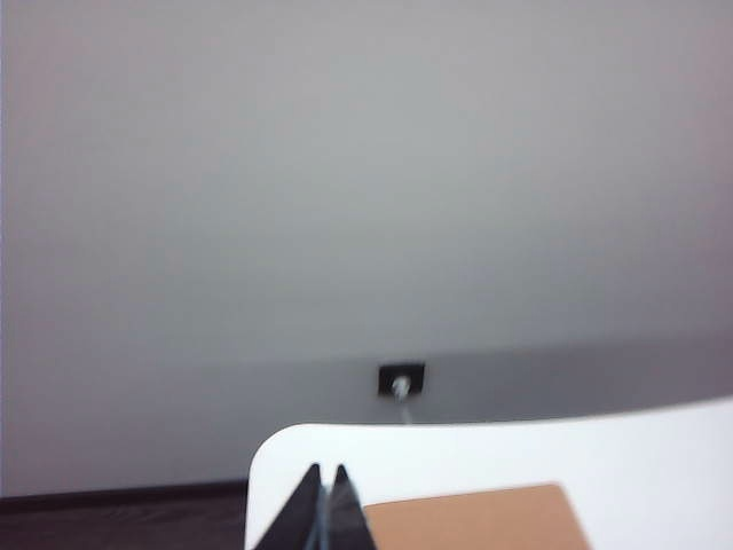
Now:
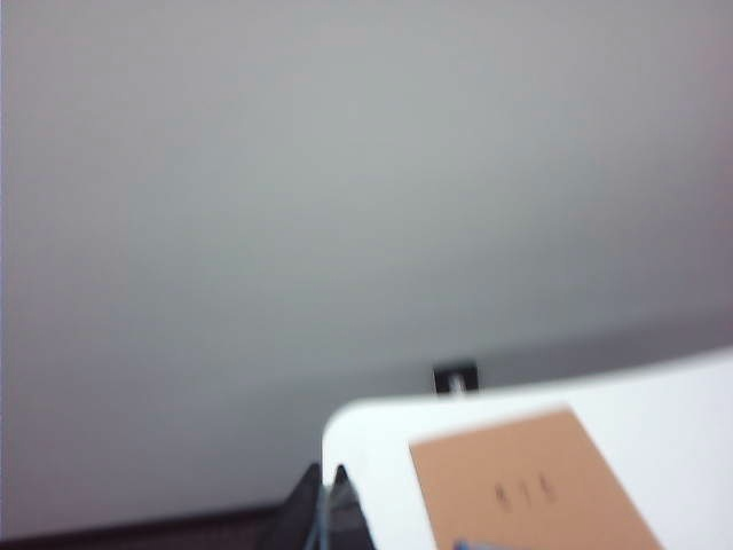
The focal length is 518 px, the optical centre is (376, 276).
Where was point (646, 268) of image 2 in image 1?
[610, 287]
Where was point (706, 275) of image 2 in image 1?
[666, 299]
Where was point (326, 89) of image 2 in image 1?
[296, 45]
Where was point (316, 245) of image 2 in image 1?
[264, 225]
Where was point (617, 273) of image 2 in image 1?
[581, 288]
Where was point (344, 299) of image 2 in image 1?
[289, 287]
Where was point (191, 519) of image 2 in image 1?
[93, 503]
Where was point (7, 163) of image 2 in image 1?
out of view
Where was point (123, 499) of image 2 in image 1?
[15, 477]
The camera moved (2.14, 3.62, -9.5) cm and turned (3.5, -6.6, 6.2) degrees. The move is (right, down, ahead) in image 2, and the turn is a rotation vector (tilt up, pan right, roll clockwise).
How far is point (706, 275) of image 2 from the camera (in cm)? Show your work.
Match in image 1: (666, 299)
Lens distortion: small
With the camera's turn undone = (666, 299) rotated by (-3.5, 6.6, -6.2) degrees = (754, 296)
Shift in x = 754 - 706 = 48 px
Pixels from centre = 754 - 376 = 378 px
Depth = (focal length * move right - pixels from centre * move ahead) / shift = (518 * 2.14 - 378 * (-9.5)) / 48 = (1108.52 - (-3591)) / 48 = 4699.52 / 48 = 97.9 cm
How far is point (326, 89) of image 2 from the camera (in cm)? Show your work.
Match in image 1: (296, 45)
Lens distortion: small
With the camera's turn undone = (296, 45) rotated by (-3.5, 6.6, -6.2) degrees = (336, 91)
Shift in x = 336 - 326 = 10 px
Pixels from centre = 336 - 376 = -40 px
Depth = (focal length * move right - pixels from centre * move ahead) / shift = (518 * 2.14 - (-40) * (-9.5)) / 10 = (1108.52 - 380) / 10 = 728.52 / 10 = 72.9 cm
